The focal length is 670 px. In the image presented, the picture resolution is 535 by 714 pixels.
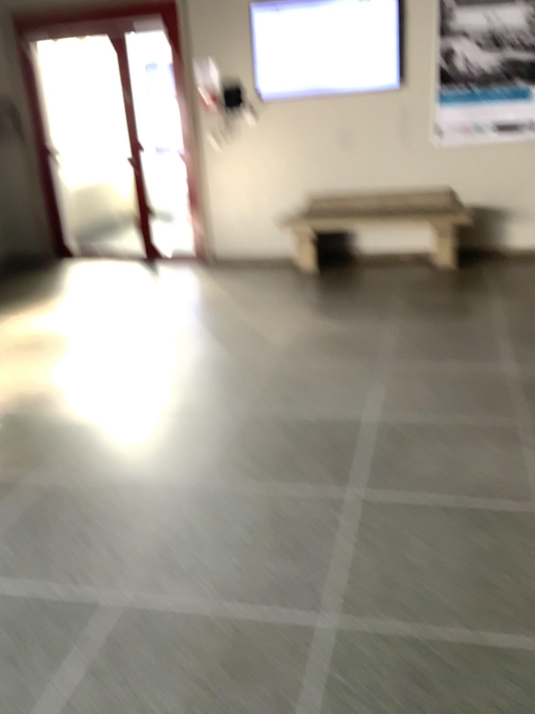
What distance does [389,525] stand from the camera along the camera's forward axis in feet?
7.94

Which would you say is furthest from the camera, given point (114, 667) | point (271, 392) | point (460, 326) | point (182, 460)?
point (460, 326)

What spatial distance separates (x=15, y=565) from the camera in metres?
2.39

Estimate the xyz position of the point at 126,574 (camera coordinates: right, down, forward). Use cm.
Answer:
(-48, 74, 229)

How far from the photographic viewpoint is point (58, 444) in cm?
326

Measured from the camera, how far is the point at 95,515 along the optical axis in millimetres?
2646

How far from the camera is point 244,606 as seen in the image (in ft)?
6.86

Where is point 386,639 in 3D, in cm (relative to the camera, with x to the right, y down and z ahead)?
(34, 81, 191)

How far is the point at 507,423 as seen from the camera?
3.07 meters

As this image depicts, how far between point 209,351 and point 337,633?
8.44ft

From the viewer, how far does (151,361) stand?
4.24 meters

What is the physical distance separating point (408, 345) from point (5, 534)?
2.55m

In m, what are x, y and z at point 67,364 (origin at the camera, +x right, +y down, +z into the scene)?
(-1.29, 0.05, 4.33)

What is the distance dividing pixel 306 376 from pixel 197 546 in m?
1.58

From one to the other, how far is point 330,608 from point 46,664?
2.78 ft

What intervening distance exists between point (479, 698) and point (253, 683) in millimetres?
589

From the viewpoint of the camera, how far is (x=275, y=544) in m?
2.38

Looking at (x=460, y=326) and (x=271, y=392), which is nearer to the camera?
(x=271, y=392)

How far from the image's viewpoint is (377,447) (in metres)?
2.96

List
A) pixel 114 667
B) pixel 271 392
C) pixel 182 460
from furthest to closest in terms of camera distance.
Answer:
pixel 271 392
pixel 182 460
pixel 114 667

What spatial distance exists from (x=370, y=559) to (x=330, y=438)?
88 cm

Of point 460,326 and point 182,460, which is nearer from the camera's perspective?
point 182,460
